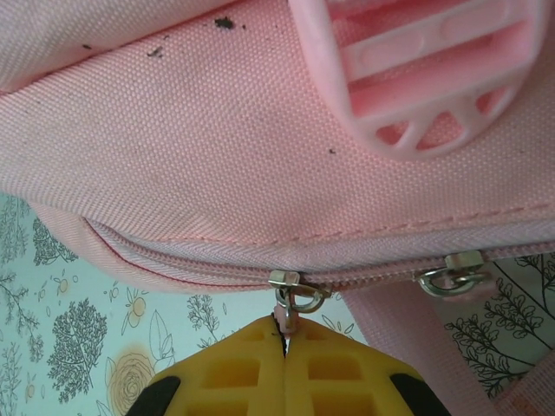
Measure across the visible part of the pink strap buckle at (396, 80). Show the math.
Physical span ≈ 3.2 cm
Opposite edges: (312, 80), (524, 80)
Span in the image = 524 − 312 = 212 px
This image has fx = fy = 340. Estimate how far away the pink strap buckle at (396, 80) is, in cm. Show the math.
Depth = focal length × physical span / span in the image = 340 × 3.2 / 212 = 5.1 cm
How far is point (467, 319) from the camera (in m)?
0.12
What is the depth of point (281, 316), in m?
0.09
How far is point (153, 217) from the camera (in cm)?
7.4
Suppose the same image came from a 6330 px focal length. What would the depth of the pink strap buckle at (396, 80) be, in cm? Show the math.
Depth = focal length × physical span / span in the image = 6330 × 3.2 / 212 = 95.5 cm
